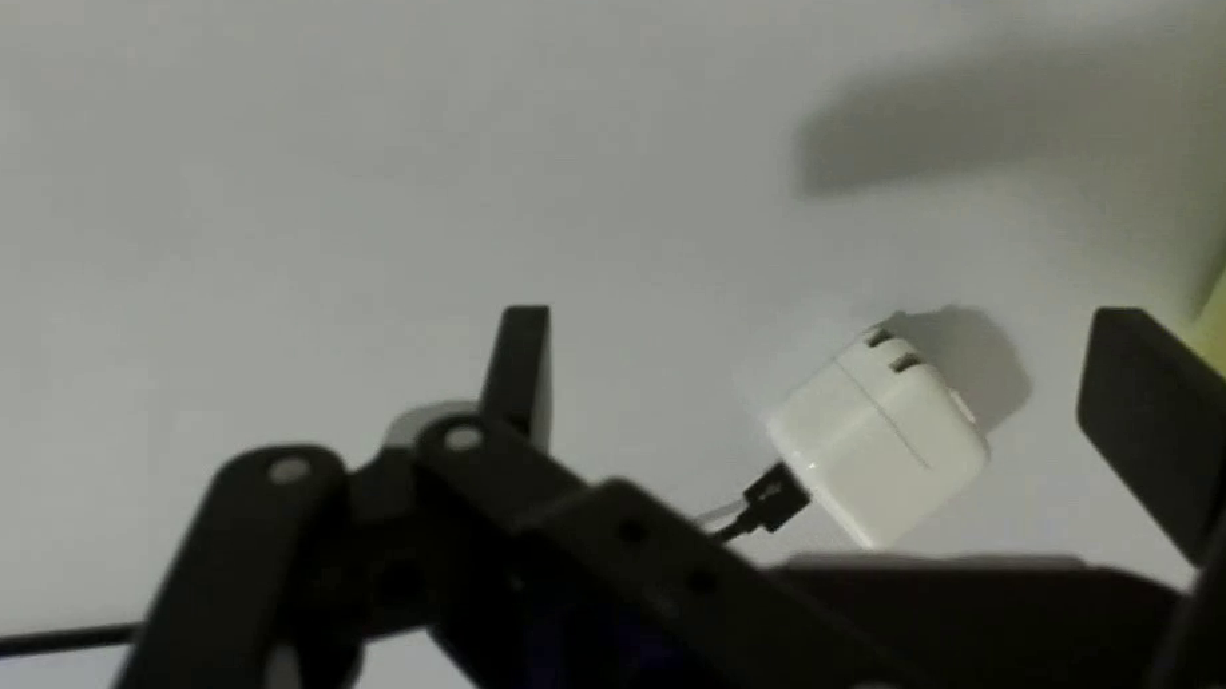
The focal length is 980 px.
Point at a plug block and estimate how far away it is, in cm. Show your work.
Pixel: (881, 435)
Endpoints: (820, 370), (936, 510)
Span in the image = sqrt((936 - 820)^2 + (510 - 370)^2) = 182 px
Real span ≈ 5.0 cm
Distance from the camera = focal length * real span / span in the image = 980 * 5.0 / 182 = 26.9 cm
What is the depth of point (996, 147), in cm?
27.7
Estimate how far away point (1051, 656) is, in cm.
8.5
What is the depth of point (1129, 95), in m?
0.284
